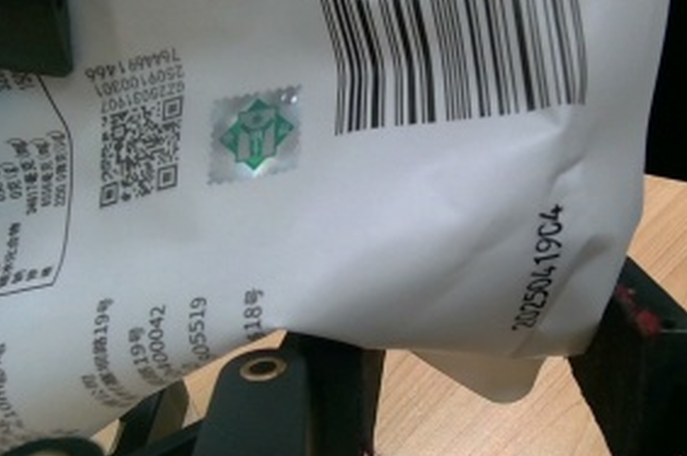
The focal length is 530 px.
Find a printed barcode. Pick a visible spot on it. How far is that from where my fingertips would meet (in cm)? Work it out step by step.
Where the fingertips would meet: pixel (470, 290), depth ≈ 11.4 cm
Printed barcode: pixel (457, 42), depth ≈ 5.8 cm
Forward = object depth - fingertip depth = 5.8 - 11.4 = -5.6 cm
Right of the fingertips ≈ -0.6 cm
Down from the fingertips ≈ -3.1 cm
Distance = sqrt(forward^2 + right^2 + down^2) = sqrt((-5.6)^2 + (-0.6)^2 + (-3.1)^2) = 6.4 cm
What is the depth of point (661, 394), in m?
0.071
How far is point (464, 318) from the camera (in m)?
0.068
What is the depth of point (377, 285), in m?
0.063
